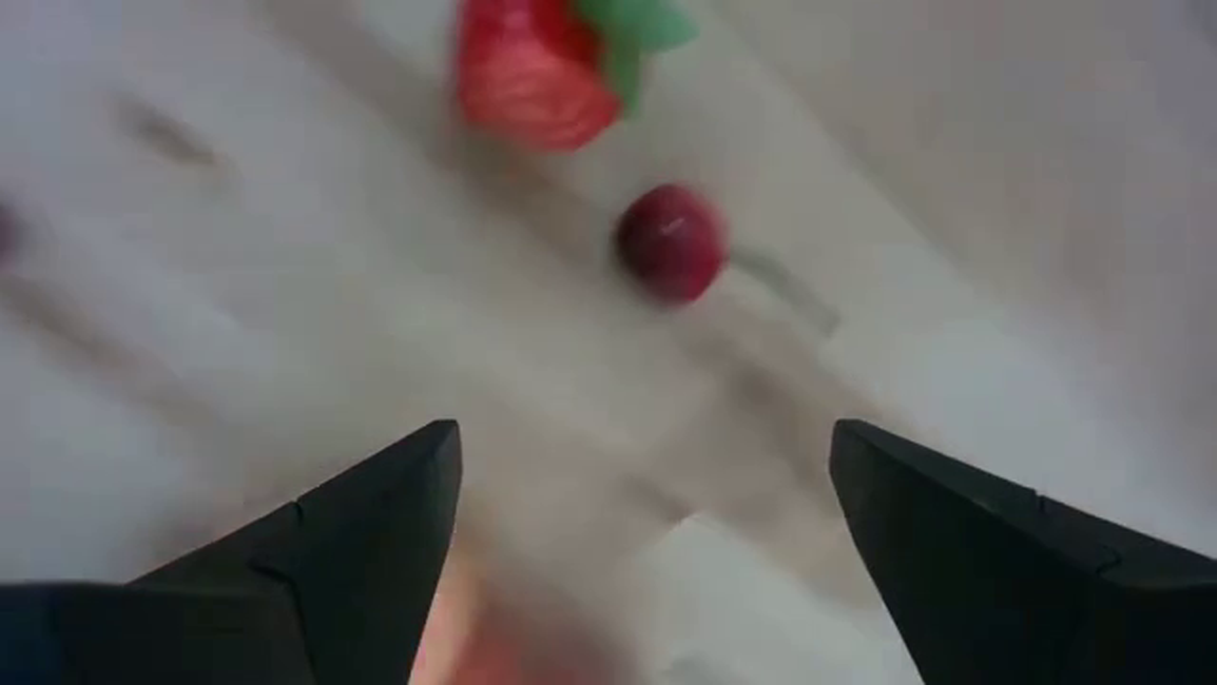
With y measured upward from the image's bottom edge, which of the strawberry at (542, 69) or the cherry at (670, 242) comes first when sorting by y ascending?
the cherry
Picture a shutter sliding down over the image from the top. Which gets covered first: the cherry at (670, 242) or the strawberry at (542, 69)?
the strawberry
